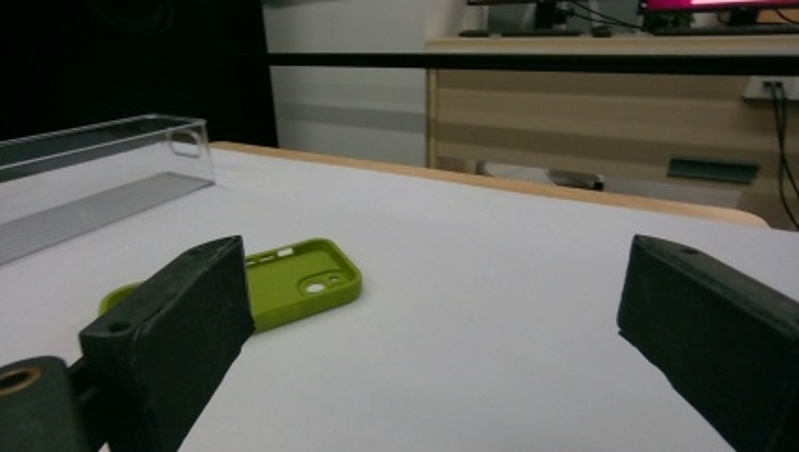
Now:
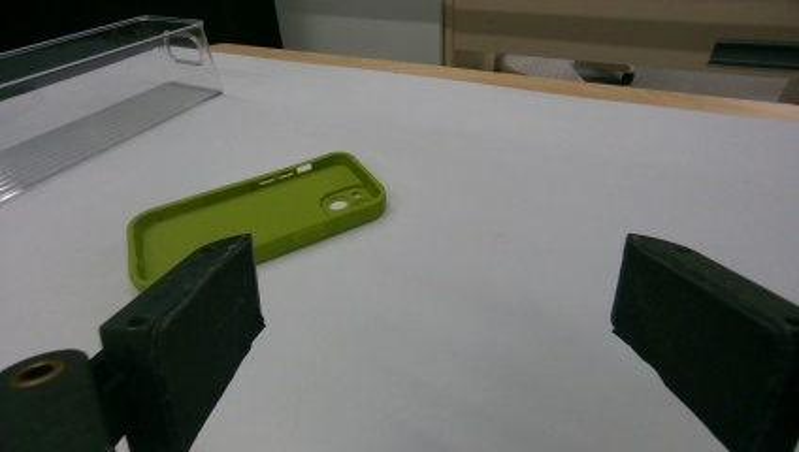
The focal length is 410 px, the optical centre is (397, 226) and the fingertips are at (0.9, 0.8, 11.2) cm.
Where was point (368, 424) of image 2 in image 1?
out of view
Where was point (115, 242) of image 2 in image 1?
[87, 315]
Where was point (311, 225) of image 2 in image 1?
[286, 304]
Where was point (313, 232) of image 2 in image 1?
[287, 312]
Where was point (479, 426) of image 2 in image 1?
out of view
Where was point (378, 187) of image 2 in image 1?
[355, 271]
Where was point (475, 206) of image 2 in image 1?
[449, 291]
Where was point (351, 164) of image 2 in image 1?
[331, 250]
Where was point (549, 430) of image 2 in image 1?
out of view
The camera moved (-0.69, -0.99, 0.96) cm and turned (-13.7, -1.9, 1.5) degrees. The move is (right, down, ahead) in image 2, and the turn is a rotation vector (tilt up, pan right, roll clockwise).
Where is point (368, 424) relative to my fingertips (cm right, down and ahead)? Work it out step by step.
In image 1: out of view, so can't triangulate
Estimated depth ≈ 16.1 cm
Right of the camera = (x - centre x) × depth / focal length = (368 - 397) × 16.1 / 410 = -1.1 cm
Down from the camera = (y - centre y) × depth / focal length = (424 - 226) × 16.1 / 410 = 7.8 cm
Offset = (right, down, depth) - fingertips = (-1.1, 7.8, 16.1) - (0.9, 0.8, 11.2) = (-2.0, 7.0, 4.9) cm
Would the fingertips close on that exact spot? no
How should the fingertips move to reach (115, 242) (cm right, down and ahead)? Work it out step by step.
In image 1: (87, 315)
Lens distortion: small, but the parallax is too slight for a reliable depth
Estimated depth ≈ 26.3 cm
Right of the camera ≈ -18.3 cm
Down from the camera ≈ 1.0 cm
Offset = (right, down, depth) - fingertips = (-18.3, 1.0, 26.3) - (0.9, 0.8, 11.2) = (-19.2, 0.2, 15.1) cm
Would the fingertips close on that exact spot? no
